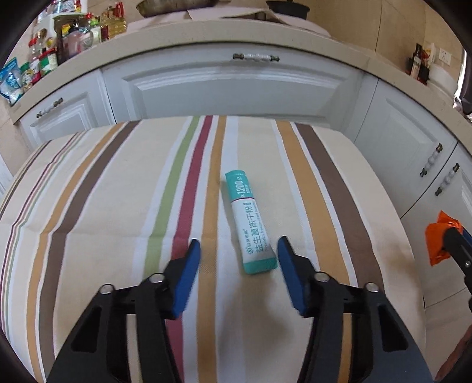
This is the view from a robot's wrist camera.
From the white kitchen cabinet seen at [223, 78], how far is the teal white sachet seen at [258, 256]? 44.0 cm
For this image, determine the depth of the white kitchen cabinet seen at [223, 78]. 38.8 cm
